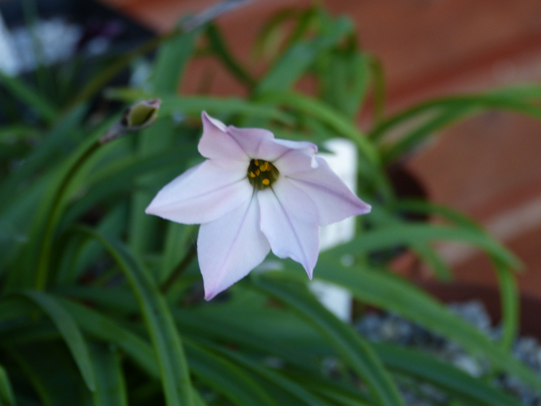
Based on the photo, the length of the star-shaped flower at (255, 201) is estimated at 4 centimetres.
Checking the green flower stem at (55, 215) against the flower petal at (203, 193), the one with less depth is the flower petal.
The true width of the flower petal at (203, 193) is 1 centimetre.
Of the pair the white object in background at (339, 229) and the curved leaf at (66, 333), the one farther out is the white object in background.
